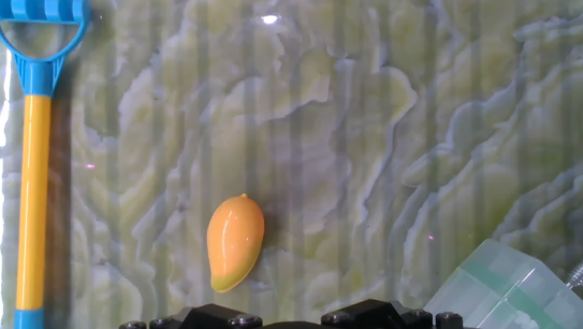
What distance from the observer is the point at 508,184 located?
0.423 m

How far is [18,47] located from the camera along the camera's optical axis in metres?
0.424

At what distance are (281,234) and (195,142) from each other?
0.110 m

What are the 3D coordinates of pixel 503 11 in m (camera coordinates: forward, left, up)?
(0.426, -0.186, 0.134)

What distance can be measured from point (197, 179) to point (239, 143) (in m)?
0.048

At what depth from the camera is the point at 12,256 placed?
1.382 ft

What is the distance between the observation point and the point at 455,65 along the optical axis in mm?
425

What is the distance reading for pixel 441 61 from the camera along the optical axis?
1.393 feet

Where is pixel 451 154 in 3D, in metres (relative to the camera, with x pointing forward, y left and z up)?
(0.424, -0.140, 0.009)

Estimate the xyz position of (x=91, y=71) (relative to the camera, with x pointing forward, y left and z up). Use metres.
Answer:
(0.424, 0.172, 0.080)

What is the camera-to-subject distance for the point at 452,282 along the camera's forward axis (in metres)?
0.402

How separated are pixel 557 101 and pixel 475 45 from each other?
0.288ft

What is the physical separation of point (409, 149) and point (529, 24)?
0.153 meters

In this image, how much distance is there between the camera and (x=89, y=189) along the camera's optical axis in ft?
1.385

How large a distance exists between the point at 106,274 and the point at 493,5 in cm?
40.9

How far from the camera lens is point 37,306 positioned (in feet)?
1.312

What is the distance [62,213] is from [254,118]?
7.23 inches

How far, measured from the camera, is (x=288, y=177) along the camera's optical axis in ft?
1.387
